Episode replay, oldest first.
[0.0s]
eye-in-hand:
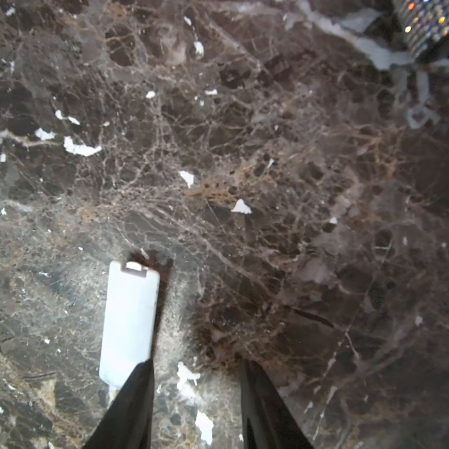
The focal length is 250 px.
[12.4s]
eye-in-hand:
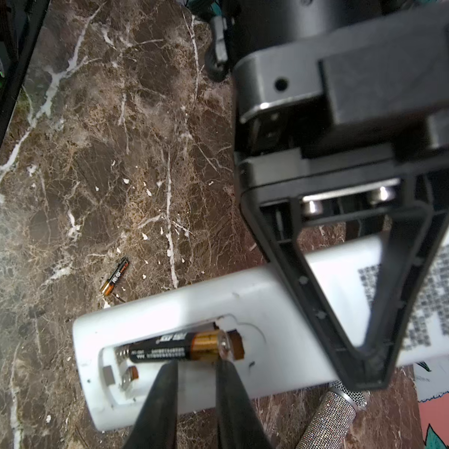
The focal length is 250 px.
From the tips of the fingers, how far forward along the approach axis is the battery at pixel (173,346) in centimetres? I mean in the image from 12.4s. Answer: It's 1.0 cm.
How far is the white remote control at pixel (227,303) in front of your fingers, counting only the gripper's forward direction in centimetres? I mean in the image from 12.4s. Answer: That'd be 1.8 cm.
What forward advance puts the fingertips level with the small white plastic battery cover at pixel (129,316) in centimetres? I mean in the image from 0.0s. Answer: 2.9 cm or so.
